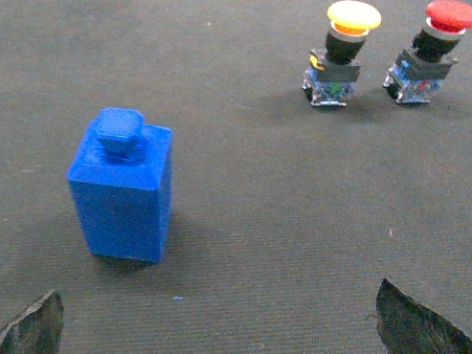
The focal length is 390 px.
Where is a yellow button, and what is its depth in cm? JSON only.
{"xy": [352, 17], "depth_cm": 28.9}
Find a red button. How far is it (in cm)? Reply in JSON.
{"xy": [450, 15], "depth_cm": 29.7}
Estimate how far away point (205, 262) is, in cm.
23.9
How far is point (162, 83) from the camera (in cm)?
36.0
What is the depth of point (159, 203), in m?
0.195
